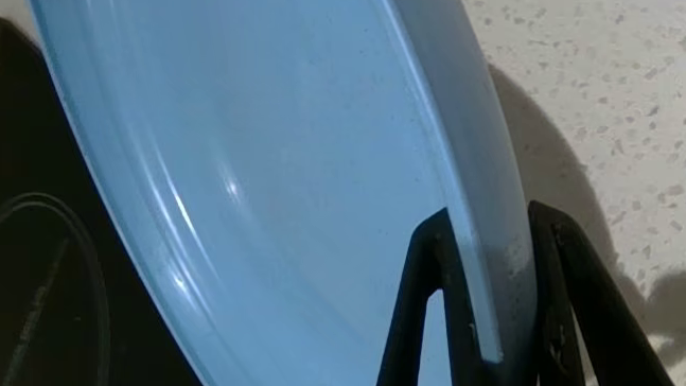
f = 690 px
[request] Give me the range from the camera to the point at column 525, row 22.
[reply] Around 24.9 centimetres
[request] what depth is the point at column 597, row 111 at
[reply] Around 22.6 centimetres
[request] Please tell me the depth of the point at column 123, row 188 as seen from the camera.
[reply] Around 26.2 centimetres
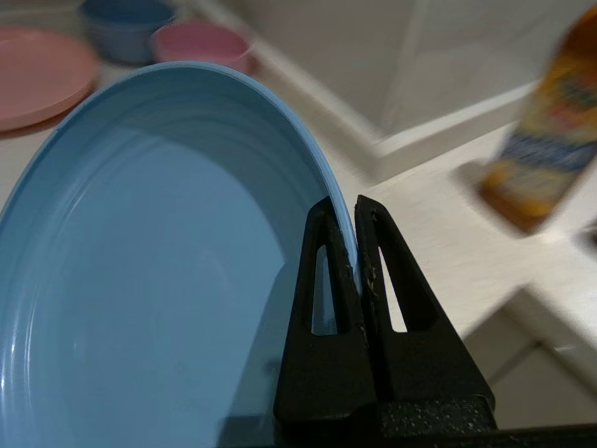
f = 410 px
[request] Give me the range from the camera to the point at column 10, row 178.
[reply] Around 37.6 centimetres
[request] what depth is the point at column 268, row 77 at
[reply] Around 51.1 centimetres
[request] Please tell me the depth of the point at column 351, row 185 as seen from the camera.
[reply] Around 40.9 centimetres
